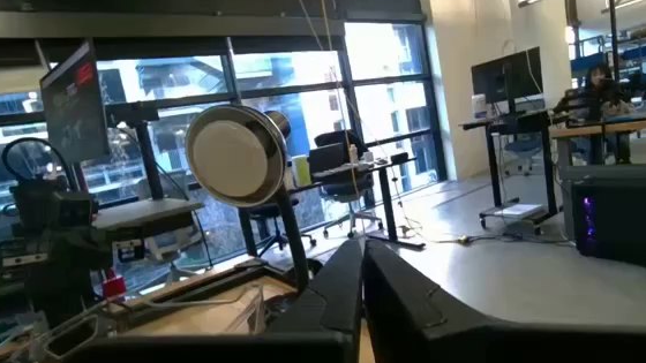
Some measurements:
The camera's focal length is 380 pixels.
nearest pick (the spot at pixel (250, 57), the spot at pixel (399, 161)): the spot at pixel (399, 161)
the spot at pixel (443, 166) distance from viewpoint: 5.42 m
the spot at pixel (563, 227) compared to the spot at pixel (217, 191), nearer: the spot at pixel (217, 191)
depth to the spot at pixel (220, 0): 3.63 m
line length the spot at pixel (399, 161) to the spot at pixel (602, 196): 1.52 m
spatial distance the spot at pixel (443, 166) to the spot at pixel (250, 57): 3.11 m
